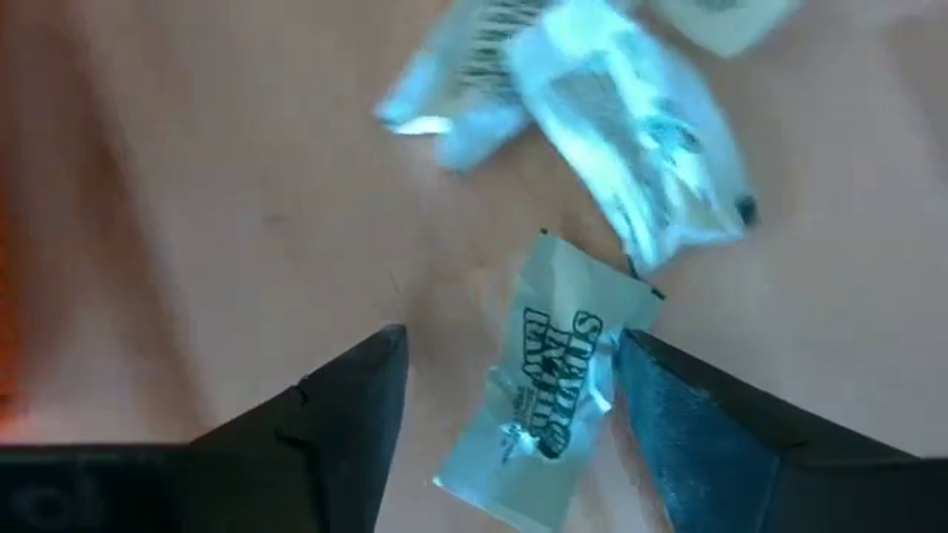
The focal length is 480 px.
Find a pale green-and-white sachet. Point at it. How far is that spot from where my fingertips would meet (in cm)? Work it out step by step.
Where the fingertips would meet: pixel (521, 354), depth ~ 11.0 cm
Pale green-and-white sachet: pixel (547, 388), depth ~ 10.7 cm
Ahead = object depth - fingertip depth = 10.7 - 11.0 = -0.3 cm
Right of the fingertips ~ 0.5 cm
Down from the fingertips ~ 0.7 cm
Straight-line distance = sqrt(ahead**2 + right**2 + down**2) = sqrt((-0.3)**2 + 0.5**2 + 0.7**2) = 0.9 cm
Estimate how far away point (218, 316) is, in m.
0.115
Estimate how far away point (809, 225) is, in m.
0.110
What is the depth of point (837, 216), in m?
0.110
